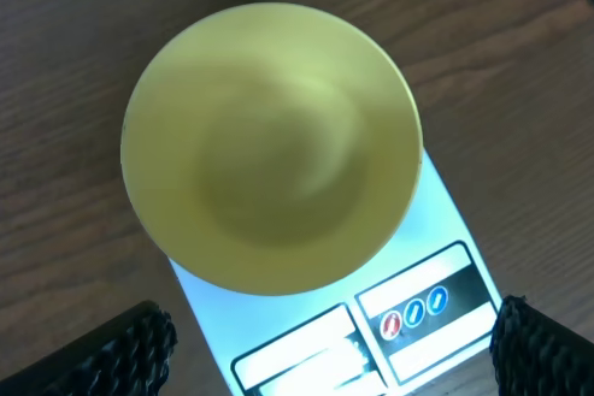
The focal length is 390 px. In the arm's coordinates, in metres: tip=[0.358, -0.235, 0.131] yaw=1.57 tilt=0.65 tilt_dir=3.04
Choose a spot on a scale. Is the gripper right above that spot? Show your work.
Scale: pixel (429, 320)
Going straight down, the gripper lands at: (318, 292)
Gap right in the image ≈ 0.060 m
Gap up in the image ≈ -0.015 m
Image right, in the arm's axes = (cos(yaw), sin(yaw)) = (cos(1.57), sin(1.57)) = (0.001, 1.000)
Image up, in the arm's axes = (-sin(yaw), cos(yaw)) = (-1.000, 0.001)
Move = gap right × image right + gap up × image up = 0.060 × (0.001, 1.000) + (-0.015) × (-1.000, 0.001) = (0.015, 0.060) m
Target = tip + move = (0.358, -0.235) + (0.015, 0.060) = (0.373, -0.175) m
Distance to move = √(0.015² + 0.060²) = 0.062 m
Lined up (within 0.02 m)? 0.062 ≥ 0.02, so no
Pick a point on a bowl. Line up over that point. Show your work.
Bowl: pixel (270, 163)
Going straight down, the gripper lands at: (318, 292)
Gap right in the image ≈ -0.026 m
Gap up in the image ≈ 0.064 m
Image right, in the arm's axes = (cos(yaw), sin(yaw)) = (cos(1.57), sin(1.57)) = (0.001, 1.000)
Image up, in the arm's axes = (-sin(yaw), cos(yaw)) = (-1.000, 0.001)
Move = gap right × image right + gap up × image up = -0.026 × (0.001, 1.000) + 0.064 × (-1.000, 0.001) = (-0.064, -0.026) m
Target = tip + move = (0.358, -0.235) + (-0.064, -0.026) = (0.294, -0.261) m
Distance to move = √((-0.064)² + (-0.026)²) = 0.069 m
Lined up already (within 0.02 m)? 0.069 ≥ 0.02, so no
